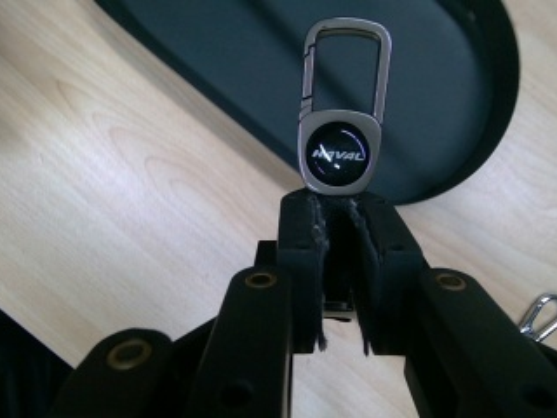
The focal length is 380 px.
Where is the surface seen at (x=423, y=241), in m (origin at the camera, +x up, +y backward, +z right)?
(-0.021, -0.244, 0.096)

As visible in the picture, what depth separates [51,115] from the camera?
0.828 ft

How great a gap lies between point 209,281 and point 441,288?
0.658 ft

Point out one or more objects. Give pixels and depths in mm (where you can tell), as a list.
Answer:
- small silver clip (543, 316): 243 mm
- tray (239, 53): 243 mm
- silver carabiner keychain (338, 152)

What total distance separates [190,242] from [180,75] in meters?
0.11

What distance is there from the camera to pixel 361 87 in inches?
9.43

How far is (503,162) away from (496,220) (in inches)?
1.51

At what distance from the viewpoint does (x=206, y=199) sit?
250mm

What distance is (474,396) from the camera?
0.161ft

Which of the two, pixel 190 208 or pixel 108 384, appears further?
pixel 190 208

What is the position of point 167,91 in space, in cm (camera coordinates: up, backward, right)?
(7.6, -24.8, -7.1)

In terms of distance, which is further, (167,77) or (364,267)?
(167,77)

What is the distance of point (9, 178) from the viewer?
0.838ft

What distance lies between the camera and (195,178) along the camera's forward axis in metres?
0.25

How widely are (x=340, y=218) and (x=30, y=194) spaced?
0.24 metres

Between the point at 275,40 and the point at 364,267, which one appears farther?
the point at 275,40

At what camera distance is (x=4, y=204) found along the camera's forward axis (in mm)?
256

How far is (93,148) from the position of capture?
25.2 cm
